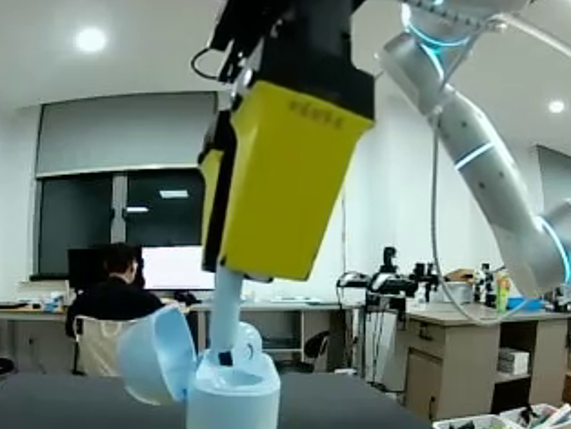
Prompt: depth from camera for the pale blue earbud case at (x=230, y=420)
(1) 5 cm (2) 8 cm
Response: 2

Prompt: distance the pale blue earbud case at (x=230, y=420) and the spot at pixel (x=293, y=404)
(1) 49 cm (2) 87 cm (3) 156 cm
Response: 1

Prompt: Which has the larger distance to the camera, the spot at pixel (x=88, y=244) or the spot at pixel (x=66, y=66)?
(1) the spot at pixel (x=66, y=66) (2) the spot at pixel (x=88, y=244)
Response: 2

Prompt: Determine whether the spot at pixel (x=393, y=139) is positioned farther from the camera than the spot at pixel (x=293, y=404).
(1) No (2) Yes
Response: 2

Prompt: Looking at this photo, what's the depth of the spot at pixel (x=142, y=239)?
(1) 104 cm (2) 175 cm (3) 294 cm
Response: 3

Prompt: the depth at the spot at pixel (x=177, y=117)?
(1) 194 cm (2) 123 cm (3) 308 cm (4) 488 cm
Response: 3

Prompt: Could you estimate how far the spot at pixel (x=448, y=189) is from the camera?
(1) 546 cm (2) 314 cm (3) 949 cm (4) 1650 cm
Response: 2

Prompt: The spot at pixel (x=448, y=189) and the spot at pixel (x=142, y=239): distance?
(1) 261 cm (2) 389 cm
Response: 1

